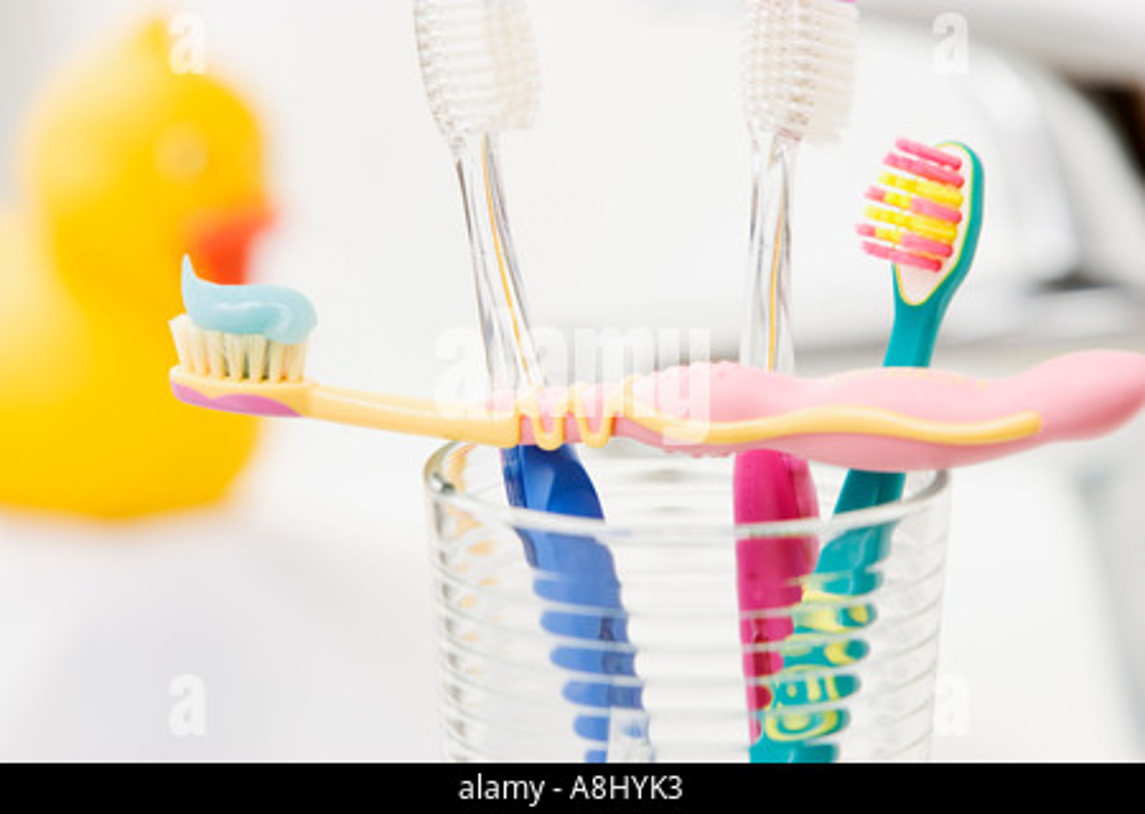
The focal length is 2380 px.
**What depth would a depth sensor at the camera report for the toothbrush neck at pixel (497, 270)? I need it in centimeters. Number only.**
38.6

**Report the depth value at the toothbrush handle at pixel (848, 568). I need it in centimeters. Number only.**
35.2

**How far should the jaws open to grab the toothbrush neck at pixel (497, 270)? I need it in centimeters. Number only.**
0.7

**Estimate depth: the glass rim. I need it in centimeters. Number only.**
34.0

